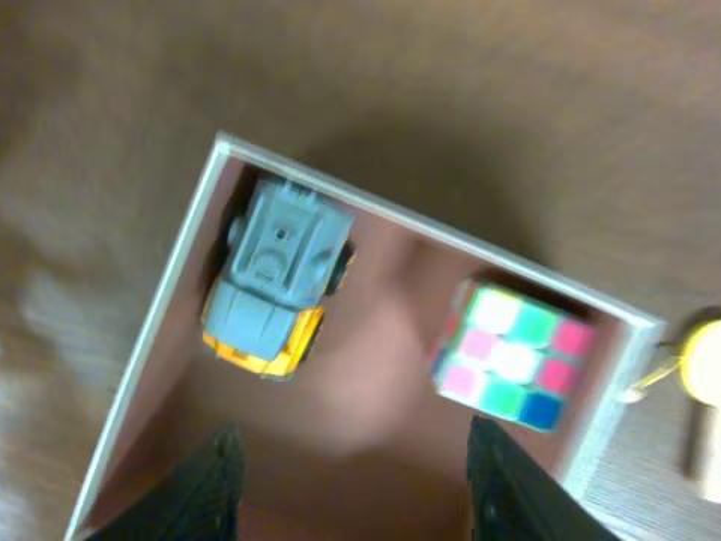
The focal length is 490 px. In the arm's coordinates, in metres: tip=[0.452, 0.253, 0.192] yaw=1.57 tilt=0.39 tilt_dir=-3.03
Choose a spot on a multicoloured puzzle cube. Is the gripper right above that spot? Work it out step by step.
Multicoloured puzzle cube: at (515, 346)
Where the gripper would land: (359, 312)
Offset right in the image ≈ 0.076 m
Offset up in the image ≈ -0.008 m
Image right, in the arm's axes = (cos(yaw), sin(yaw)) = (cos(1.57), sin(1.57)) = (0.001, 1.000)
Image up, in the arm's axes = (-sin(yaw), cos(yaw)) = (-1.000, 0.001)
Move = offset right × image right + offset up × image up = 0.076 × (0.001, 1.000) + (-0.008) × (-1.000, 0.001) = (0.008, 0.076) m
New position = tip + move = (0.452, 0.253) + (0.008, 0.076) = (0.460, 0.329) m
Length of the move = √(0.008² + 0.076²) = 0.076 m
Lined up (within 0.02 m)? 0.076 ≥ 0.02, so no
